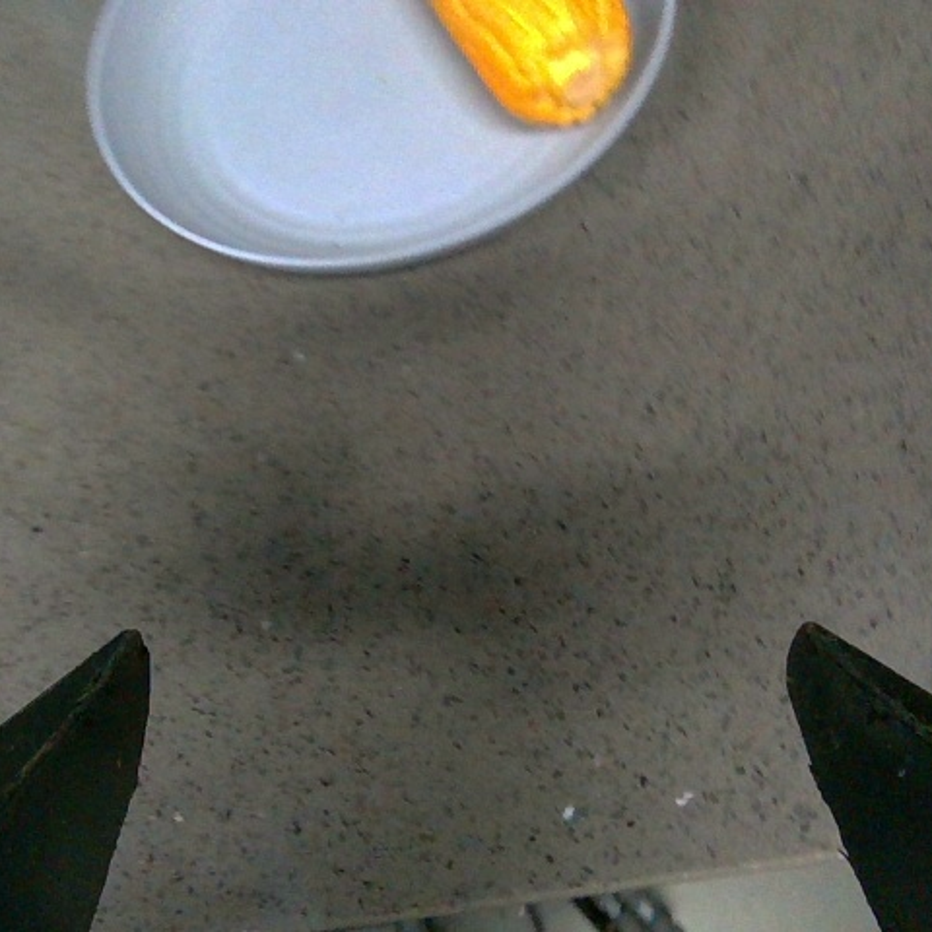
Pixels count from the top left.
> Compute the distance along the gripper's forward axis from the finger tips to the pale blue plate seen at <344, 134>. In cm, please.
About 25.0 cm.
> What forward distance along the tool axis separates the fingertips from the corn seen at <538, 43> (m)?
About 0.209 m.
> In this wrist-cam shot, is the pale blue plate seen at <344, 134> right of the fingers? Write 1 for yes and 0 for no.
0
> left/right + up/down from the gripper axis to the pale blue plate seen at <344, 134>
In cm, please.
Left 3.1 cm, up 3.4 cm.
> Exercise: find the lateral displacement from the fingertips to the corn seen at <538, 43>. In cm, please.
Right 3.5 cm.
